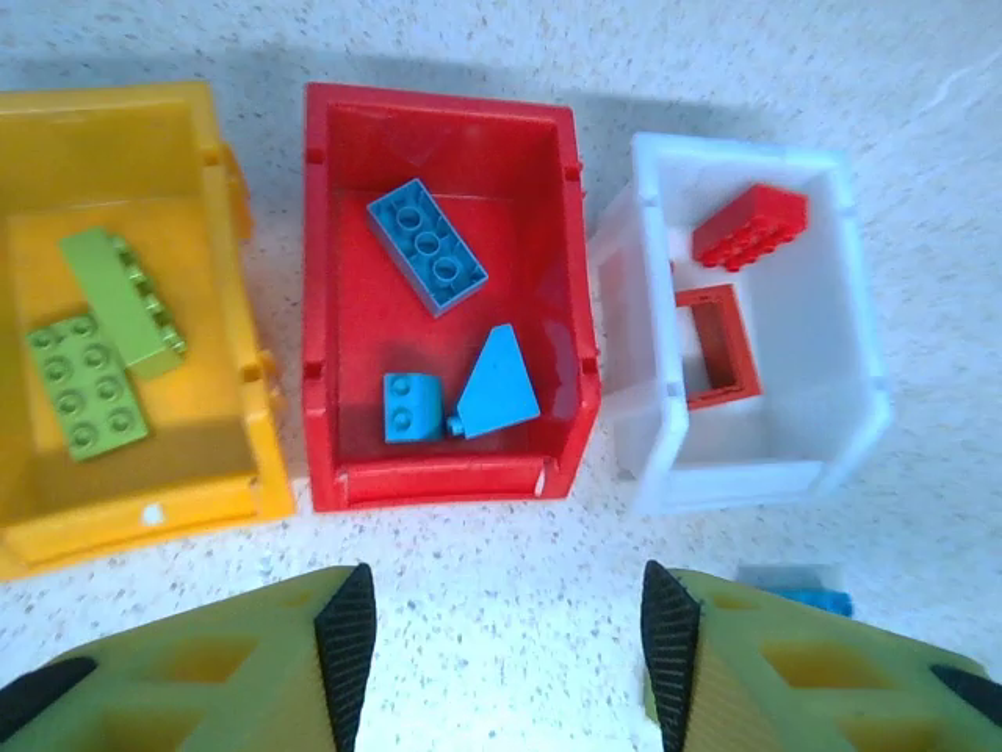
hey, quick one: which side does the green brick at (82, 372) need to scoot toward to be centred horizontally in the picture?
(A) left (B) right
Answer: B
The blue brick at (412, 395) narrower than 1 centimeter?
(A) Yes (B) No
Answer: B
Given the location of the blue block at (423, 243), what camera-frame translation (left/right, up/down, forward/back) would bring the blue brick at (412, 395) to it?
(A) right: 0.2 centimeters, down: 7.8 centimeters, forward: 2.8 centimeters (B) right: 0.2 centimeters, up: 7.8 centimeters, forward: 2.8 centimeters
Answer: B
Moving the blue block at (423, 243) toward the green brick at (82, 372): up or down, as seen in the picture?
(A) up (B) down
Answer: B
